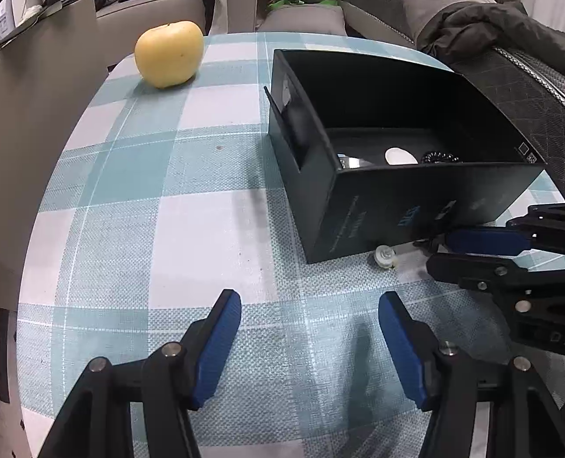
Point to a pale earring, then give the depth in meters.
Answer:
(384,258), 0.141 meters

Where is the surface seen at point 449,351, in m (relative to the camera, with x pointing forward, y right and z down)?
(0.067, 0.052, 0.039)

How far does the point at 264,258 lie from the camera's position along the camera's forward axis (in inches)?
5.82

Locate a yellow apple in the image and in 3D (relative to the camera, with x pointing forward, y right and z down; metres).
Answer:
(170, 52), at (0.198, -0.111, -0.165)

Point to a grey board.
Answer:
[24, 107]

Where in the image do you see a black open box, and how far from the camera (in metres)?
(395, 207), 0.114 metres

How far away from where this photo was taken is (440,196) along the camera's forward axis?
4.60 inches

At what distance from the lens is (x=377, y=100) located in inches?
7.53

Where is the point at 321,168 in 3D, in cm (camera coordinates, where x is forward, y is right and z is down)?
(10.2, 1.5, -2.3)

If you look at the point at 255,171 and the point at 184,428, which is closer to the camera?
the point at 184,428

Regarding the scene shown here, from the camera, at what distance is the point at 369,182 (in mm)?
94

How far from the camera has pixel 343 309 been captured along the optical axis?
0.134 metres

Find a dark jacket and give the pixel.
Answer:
(504, 34)

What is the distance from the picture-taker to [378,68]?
0.542 feet

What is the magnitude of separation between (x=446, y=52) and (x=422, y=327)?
0.819 metres

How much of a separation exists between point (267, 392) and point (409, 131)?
0.789 ft

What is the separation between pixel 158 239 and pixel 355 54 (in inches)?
7.01

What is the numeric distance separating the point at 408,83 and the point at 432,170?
134 millimetres

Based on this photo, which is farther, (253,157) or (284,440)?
(253,157)

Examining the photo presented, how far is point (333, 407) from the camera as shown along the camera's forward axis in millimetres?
107

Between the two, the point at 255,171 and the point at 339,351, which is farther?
the point at 255,171

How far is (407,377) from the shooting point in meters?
0.071
